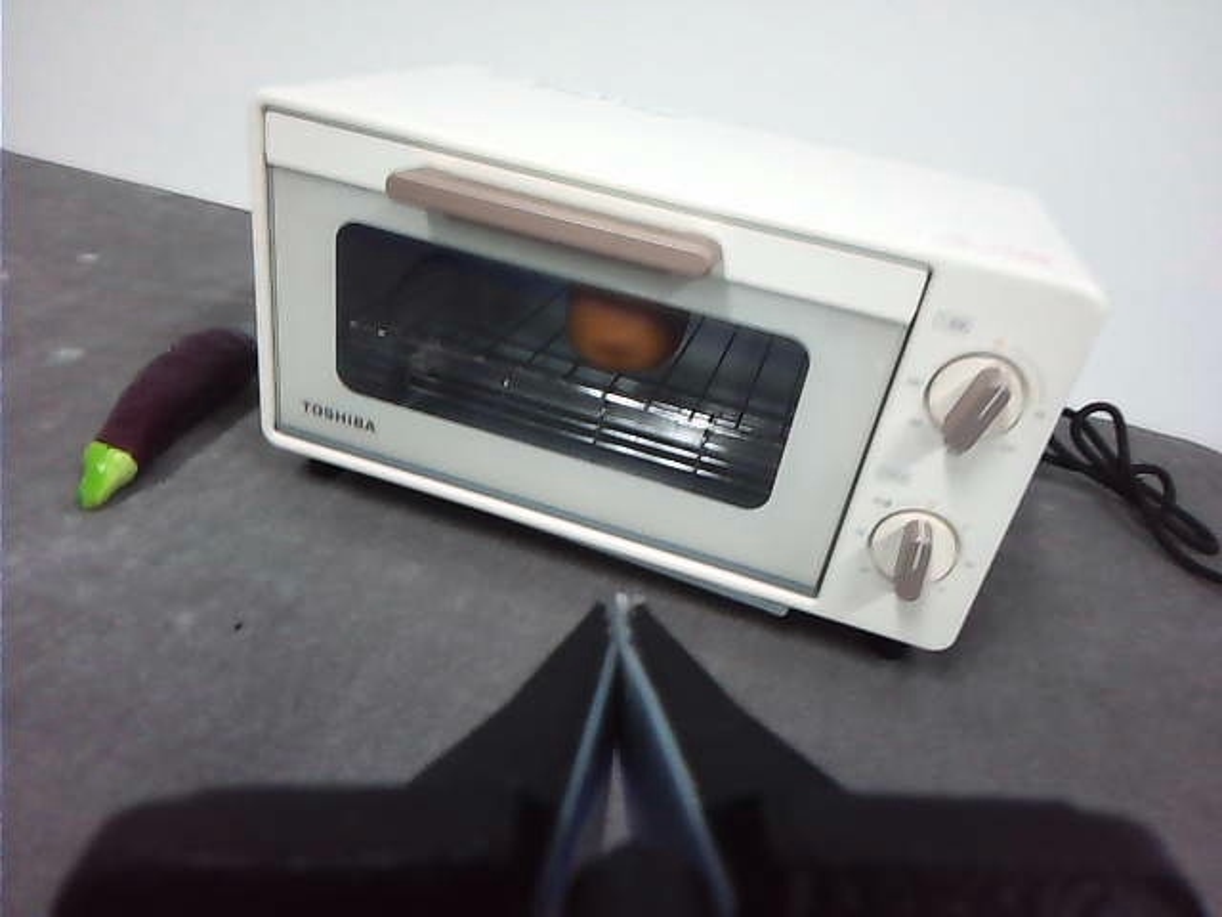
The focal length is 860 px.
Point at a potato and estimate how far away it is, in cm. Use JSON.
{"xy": [621, 331], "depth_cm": 37.7}
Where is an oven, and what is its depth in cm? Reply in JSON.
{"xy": [575, 480], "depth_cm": 41.7}
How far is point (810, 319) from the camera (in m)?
0.349
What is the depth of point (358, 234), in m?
0.388
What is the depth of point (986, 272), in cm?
32.6
